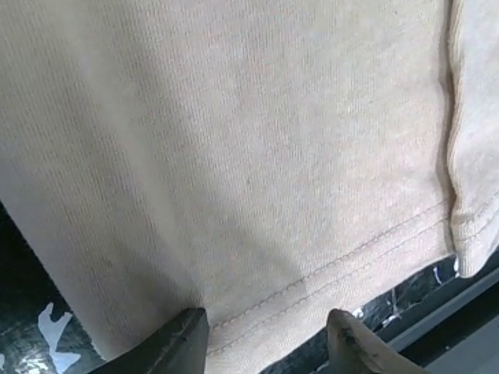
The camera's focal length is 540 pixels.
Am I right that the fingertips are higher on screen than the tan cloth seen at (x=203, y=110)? no
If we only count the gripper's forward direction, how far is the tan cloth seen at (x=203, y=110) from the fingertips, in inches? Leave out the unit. 0.7
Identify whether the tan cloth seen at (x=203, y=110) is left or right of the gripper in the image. left
